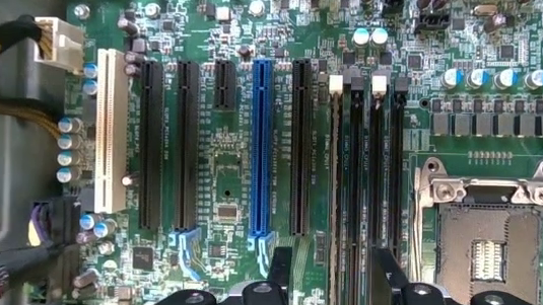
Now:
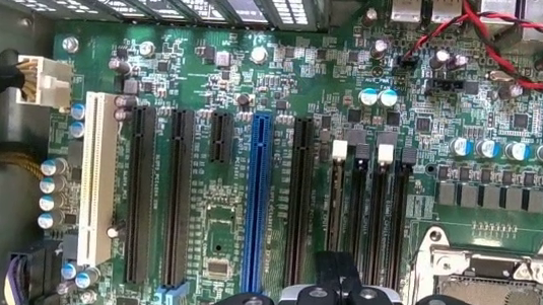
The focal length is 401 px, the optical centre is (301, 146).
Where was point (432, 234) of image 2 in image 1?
[430, 165]
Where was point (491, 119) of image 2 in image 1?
[479, 51]
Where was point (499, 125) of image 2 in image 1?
[487, 57]
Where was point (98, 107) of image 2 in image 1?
[110, 63]
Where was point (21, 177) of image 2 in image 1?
[40, 136]
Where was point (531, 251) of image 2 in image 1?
[527, 176]
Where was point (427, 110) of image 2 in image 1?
[418, 48]
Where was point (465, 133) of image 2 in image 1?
[455, 66]
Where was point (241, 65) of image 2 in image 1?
[240, 19]
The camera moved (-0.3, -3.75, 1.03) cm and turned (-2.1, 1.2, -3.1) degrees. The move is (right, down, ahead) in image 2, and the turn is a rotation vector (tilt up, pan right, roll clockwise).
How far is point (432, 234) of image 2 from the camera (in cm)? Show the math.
Match in image 1: (430, 165)
Lens distortion: small
Without the rotation = (430, 165) rotated by (2.1, -1.2, 3.1) degrees = (420, 157)
Shift in y = 157 − 234 = -77 px
Pixels from centre = 157 − 146 = 11 px
Depth = (focal length × move down − pixels from centre × move ahead) ÷ shift = (401 × (-3.75) − 11 × 1.03) ÷ (-77) = (-1503.75 − 11.33) ÷ (-77) = -1515.08 ÷ (-77) = 19.7 cm
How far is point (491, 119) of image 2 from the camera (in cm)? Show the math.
Match in image 1: (479, 51)
Lens distortion: small
Without the rotation = (479, 51) rotated by (2.1, -1.2, 3.1) degrees = (476, 46)
Shift in y = 46 − 119 = -73 px
Pixels from centre = 46 − 146 = -100 px
Depth = (focal length × move down − pixels from centre × move ahead) ÷ shift = (401 × (-3.75) − (-100) × 1.03) ÷ (-73) = (-1503.75 − (-103)) ÷ (-73) = -1400.75 ÷ (-73) = 19.2 cm
